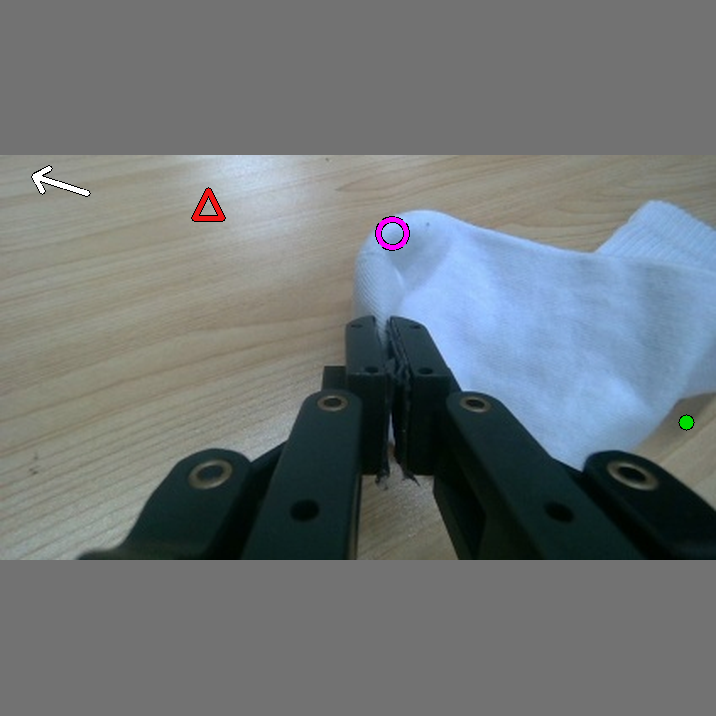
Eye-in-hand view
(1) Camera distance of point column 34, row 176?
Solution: Roughly 16.4cm
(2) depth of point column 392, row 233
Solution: Roughly 14.6cm
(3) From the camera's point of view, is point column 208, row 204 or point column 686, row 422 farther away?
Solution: Point column 208, row 204
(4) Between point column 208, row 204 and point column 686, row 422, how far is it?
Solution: Roughly 21.2cm
